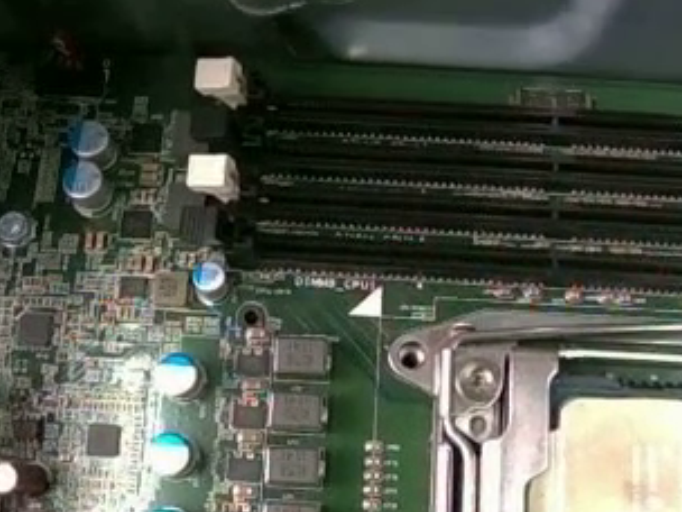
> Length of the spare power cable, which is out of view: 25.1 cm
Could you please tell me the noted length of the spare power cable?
25.1 cm
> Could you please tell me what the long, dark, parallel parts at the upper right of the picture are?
They are memory (DIMM) slots.
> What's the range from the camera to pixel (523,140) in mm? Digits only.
184
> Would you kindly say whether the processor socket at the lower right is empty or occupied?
Occupied by a processor
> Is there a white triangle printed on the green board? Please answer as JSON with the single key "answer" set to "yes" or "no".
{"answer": "yes"}
